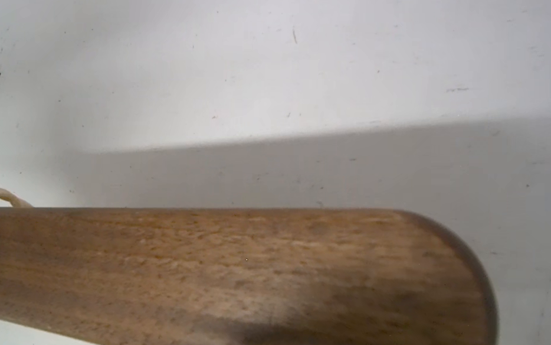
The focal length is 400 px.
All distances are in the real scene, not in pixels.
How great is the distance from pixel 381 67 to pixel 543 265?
113 millimetres

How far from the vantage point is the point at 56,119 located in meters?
0.328

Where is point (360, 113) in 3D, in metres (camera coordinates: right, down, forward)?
(0.042, -0.027, 0.216)

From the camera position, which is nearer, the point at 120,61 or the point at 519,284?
the point at 519,284

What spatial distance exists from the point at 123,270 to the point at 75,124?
236 mm

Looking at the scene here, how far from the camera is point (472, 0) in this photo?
215 millimetres

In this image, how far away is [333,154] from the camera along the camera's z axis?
8.40 inches

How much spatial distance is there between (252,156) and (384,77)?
0.258ft

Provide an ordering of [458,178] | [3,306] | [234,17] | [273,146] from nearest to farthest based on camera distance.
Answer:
[3,306], [458,178], [273,146], [234,17]

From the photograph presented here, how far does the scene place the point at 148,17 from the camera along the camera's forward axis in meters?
0.320

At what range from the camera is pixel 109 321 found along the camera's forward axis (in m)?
0.120

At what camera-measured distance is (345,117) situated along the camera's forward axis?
21.8 cm

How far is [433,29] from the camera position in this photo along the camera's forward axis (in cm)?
21.7

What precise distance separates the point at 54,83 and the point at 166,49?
0.129 m

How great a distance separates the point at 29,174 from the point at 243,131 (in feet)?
0.678

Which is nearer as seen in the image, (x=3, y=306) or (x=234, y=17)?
(x=3, y=306)

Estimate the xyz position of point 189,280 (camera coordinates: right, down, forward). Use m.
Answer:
(-0.025, 0.029, 0.108)

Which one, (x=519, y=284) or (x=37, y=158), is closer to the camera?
(x=519, y=284)

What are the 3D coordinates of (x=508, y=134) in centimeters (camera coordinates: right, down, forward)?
(9.7, -1.3, 18.5)

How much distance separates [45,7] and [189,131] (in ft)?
0.862

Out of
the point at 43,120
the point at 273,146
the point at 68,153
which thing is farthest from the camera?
the point at 43,120

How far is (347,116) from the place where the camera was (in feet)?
0.717

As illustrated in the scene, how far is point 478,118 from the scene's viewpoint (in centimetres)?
19.2
